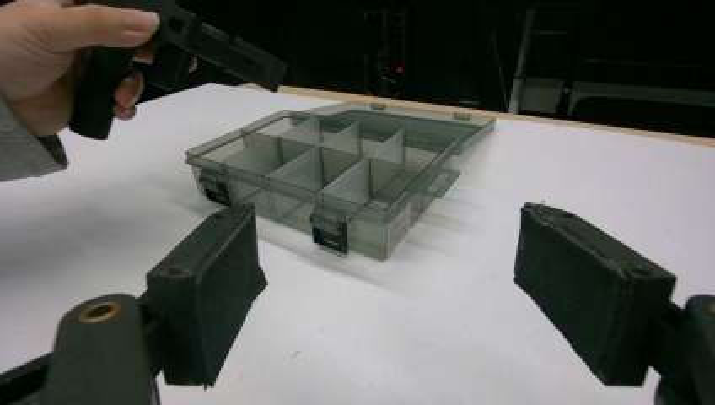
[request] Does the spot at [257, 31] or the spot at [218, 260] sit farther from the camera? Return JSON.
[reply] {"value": "spot at [257, 31]"}
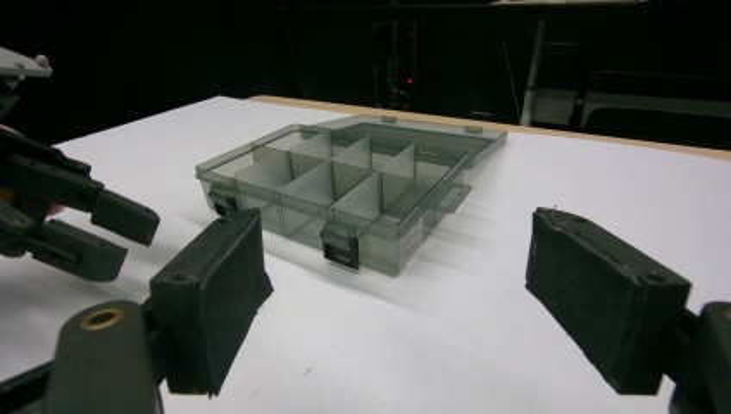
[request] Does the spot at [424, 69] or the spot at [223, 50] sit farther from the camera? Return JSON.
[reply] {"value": "spot at [424, 69]"}
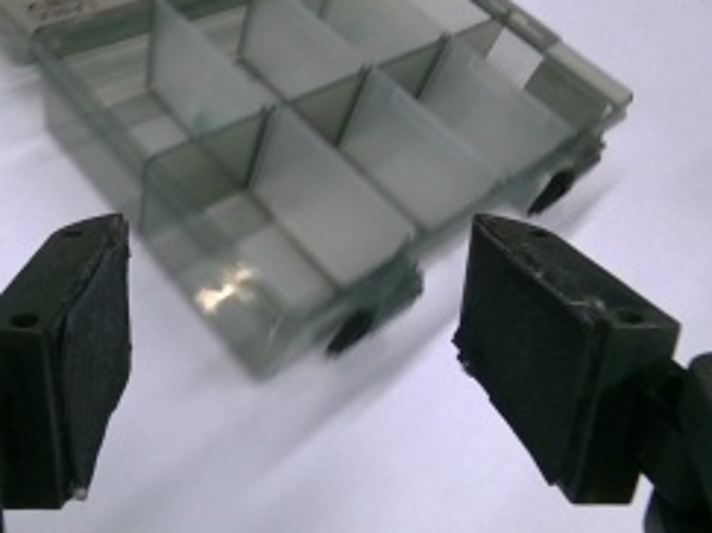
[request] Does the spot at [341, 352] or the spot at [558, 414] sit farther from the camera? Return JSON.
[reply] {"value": "spot at [341, 352]"}
